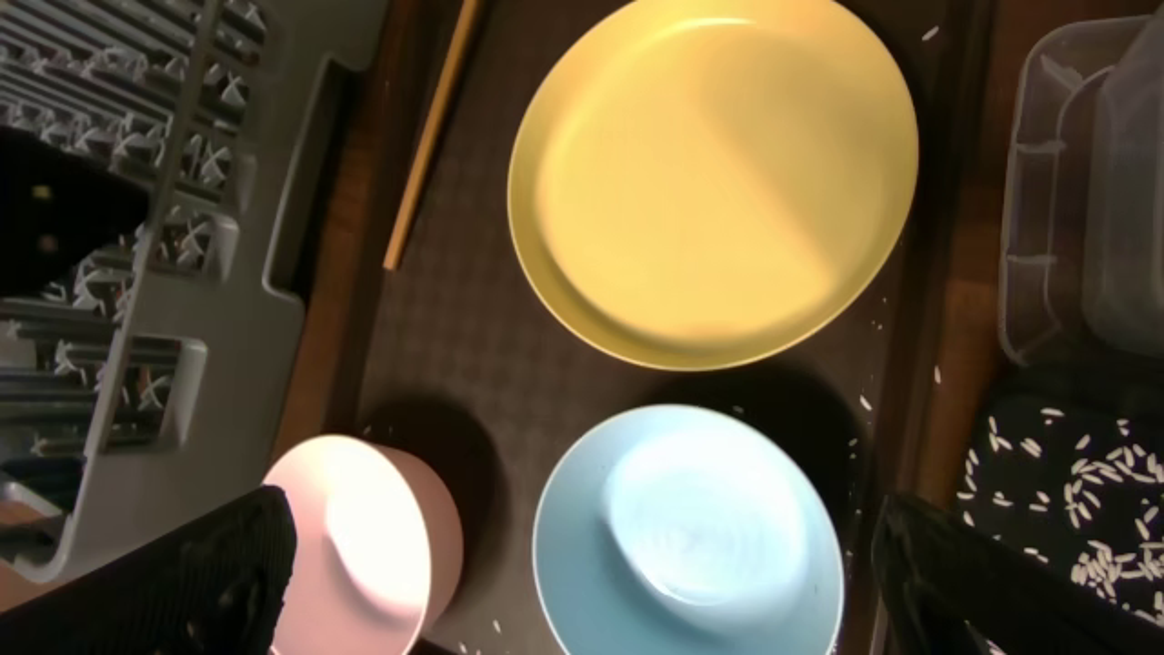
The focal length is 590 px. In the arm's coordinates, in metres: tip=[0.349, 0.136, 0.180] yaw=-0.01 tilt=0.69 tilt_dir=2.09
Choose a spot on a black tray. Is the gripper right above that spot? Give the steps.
Black tray: pixel (491, 388)
Going straight down, the gripper lands at: (735, 463)
Gap right in the picture ≈ -0.127 m
Gap up in the picture ≈ 0.034 m
Picture right, in the arm's axes = (cos(yaw), sin(yaw)) = (cos(-0.01), sin(-0.01)) = (1.000, -0.010)
Picture up, in the arm's axes = (-sin(yaw), cos(yaw)) = (0.010, 1.000)
Move = gap right × picture right + gap up × picture up = -0.127 × (1.000, -0.010) + 0.034 × (0.010, 1.000) = (-0.127, 0.035) m
Target = tip + move = (0.349, 0.136) + (-0.127, 0.035) = (0.222, 0.171) m
Length of the move = √((-0.127)² + 0.035²) = 0.132 m
Lined up (within 0.02 m)? 0.132 ≥ 0.02, so no
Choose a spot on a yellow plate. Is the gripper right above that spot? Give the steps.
Yellow plate: pixel (713, 166)
Going straight down, the gripper lands at: (735, 463)
Gap right in the picture ≈ -0.005 m
Gap up in the picture ≈ 0.138 m
Picture right, in the arm's axes = (cos(yaw), sin(yaw)) = (cos(-0.01), sin(-0.01)) = (1.000, -0.010)
Picture up, in the arm's axes = (-sin(yaw), cos(yaw)) = (0.010, 1.000)
Move = gap right × picture right + gap up × picture up = -0.005 × (1.000, -0.010) + 0.138 × (0.010, 1.000) = (-0.004, 0.138) m
Target = tip + move = (0.349, 0.136) + (-0.004, 0.138) = (0.345, 0.274) m
Length of the move = √((-0.004)² + 0.138²) = 0.138 m
Lined up (within 0.02 m)? 0.138 ≥ 0.02, so no
